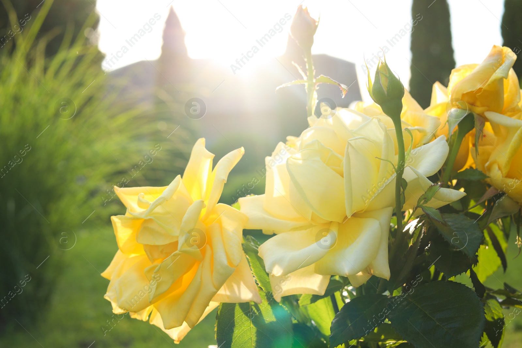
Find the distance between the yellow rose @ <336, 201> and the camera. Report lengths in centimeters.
The camera is 25.4 centimeters from the yellow rose @ <336, 201>.

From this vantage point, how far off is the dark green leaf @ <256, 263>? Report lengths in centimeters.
Around 28.8 centimeters.

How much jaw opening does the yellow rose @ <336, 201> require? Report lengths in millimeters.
Around 110 millimeters, I'd say.

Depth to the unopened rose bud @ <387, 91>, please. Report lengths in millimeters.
Around 244 millimeters.

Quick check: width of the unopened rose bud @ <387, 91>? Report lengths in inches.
Best guess: 0.6 inches.

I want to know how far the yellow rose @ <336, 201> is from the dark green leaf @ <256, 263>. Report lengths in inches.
The distance is about 2.5 inches.

